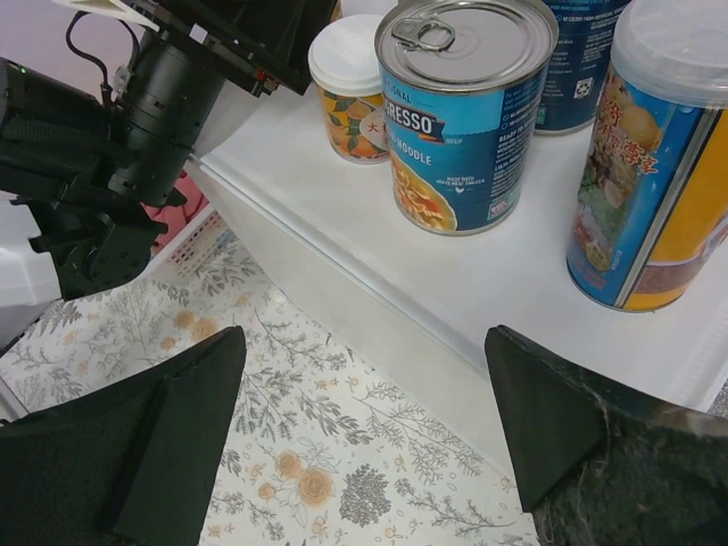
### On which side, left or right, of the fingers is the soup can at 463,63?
Right.

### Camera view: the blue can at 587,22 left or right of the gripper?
Right.

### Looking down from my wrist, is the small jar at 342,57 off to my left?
Yes.

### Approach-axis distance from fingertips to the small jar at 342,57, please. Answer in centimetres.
19.4 cm.

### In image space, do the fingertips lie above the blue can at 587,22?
No.

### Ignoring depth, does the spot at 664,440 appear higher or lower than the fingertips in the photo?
Lower.

